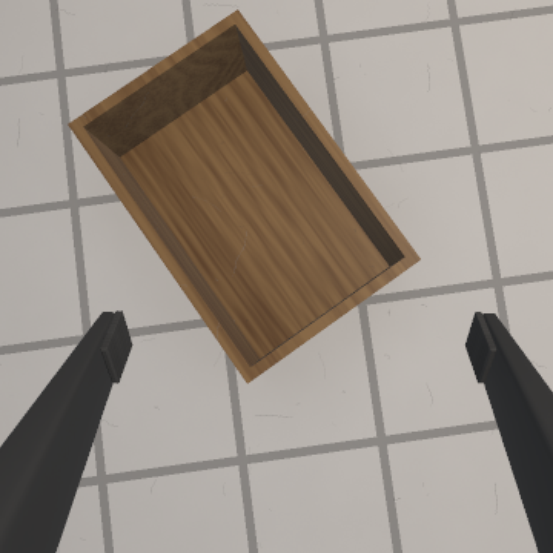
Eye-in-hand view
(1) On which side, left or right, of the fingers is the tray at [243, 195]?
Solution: left
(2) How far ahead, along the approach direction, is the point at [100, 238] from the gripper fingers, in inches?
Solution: 2.6 inches
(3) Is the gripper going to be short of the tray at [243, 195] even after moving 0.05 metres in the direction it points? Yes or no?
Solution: yes
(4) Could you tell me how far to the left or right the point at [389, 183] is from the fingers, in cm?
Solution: 3.8 centimetres to the right
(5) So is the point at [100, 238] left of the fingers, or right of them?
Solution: left
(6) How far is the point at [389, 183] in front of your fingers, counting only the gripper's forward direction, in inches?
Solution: 3.2 inches
